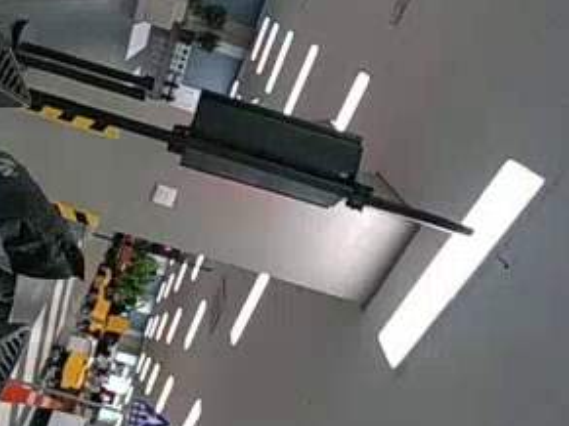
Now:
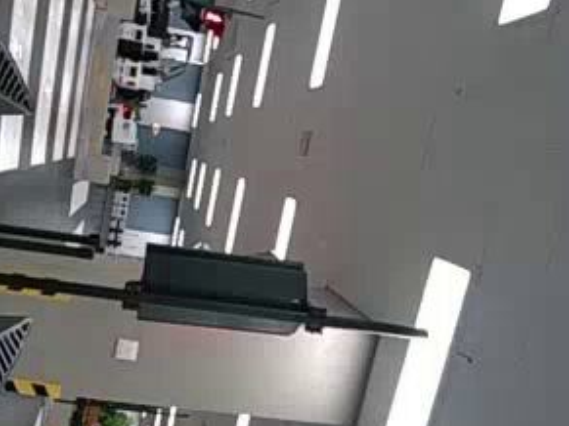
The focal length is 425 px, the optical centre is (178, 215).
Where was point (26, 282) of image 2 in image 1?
[78, 109]
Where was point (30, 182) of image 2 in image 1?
[89, 14]
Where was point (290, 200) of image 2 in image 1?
[363, 75]
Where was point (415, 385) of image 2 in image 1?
[440, 279]
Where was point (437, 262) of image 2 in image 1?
[509, 164]
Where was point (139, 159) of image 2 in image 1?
[207, 8]
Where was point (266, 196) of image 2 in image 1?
[338, 68]
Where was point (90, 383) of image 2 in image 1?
[127, 221]
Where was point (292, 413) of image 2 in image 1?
[310, 281]
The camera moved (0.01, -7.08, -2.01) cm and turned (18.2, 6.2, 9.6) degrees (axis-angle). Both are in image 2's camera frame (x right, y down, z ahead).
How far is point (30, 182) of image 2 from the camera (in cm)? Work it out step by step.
Match in image 1: (89, 14)
Lens distortion: small
With the camera's turn undone = (89, 14) rotated by (-18.2, -6.2, -9.6) degrees = (29, 178)
Shift in y = 178 - 182 = -4 px, too small to triangulate
Depth by eye ≈ 419.1 cm
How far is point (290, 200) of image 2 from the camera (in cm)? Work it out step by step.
Match in image 1: (363, 75)
Lens distortion: small
With the camera's turn undone = (363, 75) rotated by (-18.2, -6.2, -9.6) degrees = (289, 195)
Shift in y = 195 - 200 = -5 px, too small to triangulate
Depth by eye ≈ 460.1 cm
